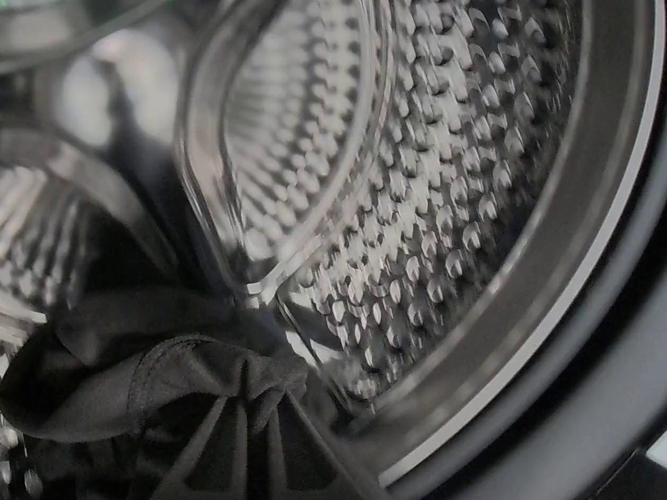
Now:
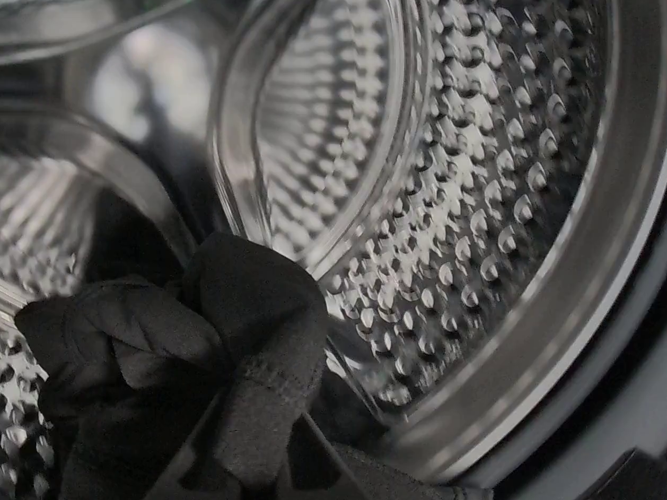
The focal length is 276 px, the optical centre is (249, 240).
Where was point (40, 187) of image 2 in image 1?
[14, 194]
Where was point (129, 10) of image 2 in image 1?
[100, 14]
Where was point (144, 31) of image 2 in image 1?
[114, 35]
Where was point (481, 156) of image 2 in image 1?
[448, 155]
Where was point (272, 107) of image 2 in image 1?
[243, 104]
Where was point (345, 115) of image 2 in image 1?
[316, 111]
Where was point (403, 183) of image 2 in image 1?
[372, 179]
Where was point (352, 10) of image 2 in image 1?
[324, 7]
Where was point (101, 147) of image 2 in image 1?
[71, 156]
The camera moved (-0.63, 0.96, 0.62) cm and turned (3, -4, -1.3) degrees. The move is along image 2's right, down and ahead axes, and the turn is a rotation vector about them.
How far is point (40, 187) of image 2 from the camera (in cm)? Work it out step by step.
Same point in image 1: (14, 194)
Lens distortion: too large to triangulate
Depth ≈ 17.1 cm
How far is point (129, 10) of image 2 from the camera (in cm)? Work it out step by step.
Same point in image 1: (100, 14)
Lens distortion: too large to triangulate
Depth ≈ 12.4 cm
